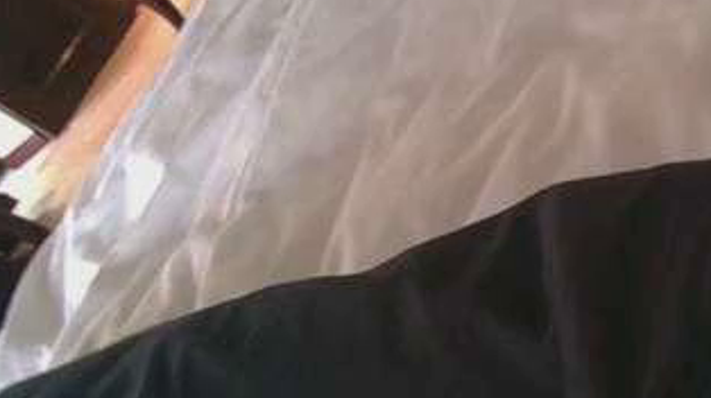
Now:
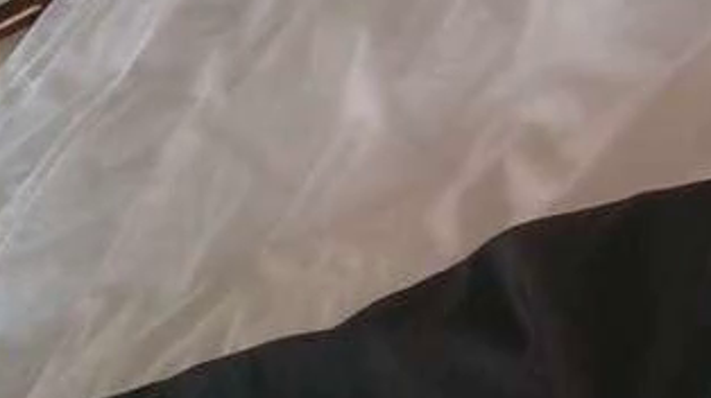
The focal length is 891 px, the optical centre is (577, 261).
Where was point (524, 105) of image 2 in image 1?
out of view
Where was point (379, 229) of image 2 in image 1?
out of view
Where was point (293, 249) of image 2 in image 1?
out of view
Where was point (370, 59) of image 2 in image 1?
out of view
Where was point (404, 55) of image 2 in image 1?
out of view
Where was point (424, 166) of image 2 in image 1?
out of view
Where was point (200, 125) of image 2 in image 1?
out of view
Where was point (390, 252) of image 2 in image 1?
out of view
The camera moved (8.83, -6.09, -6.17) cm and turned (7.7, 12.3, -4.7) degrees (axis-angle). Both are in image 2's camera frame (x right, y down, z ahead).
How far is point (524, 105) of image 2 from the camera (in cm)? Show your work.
Match in image 1: out of view, so can't triangulate
Depth ≈ 44.8 cm
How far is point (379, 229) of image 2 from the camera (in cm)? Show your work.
Match in image 1: out of view, so can't triangulate
Depth ≈ 44.5 cm
